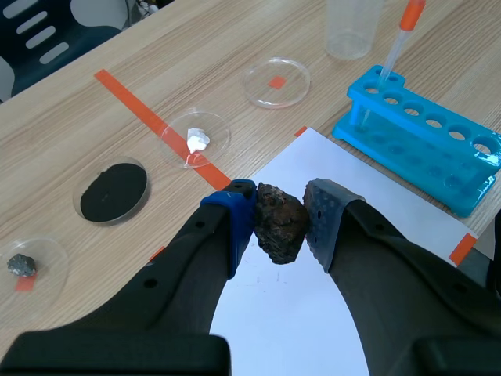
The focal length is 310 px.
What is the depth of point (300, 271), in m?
0.29
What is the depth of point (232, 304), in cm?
28.2
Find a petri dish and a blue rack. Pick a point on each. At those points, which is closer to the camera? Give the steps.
Petri dish: at (277, 82), depth ≈ 42.4 cm
Blue rack: at (421, 158), depth ≈ 32.4 cm
Depths: 32.4 < 42.4
Answer: blue rack
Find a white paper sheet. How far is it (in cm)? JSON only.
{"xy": [282, 316], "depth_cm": 27.2}
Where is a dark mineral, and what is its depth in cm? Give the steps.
Pixel: (282, 219)
Edges: (279, 263), (284, 191)
Apparent span = sqrt((284 - 279)^2 + (263 - 191)^2) = 72 px
True span ≈ 3.4 cm
Depth = focal length * true span / apparent span = 310 * 3.4 / 72 = 14.6 cm
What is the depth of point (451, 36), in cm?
43.4
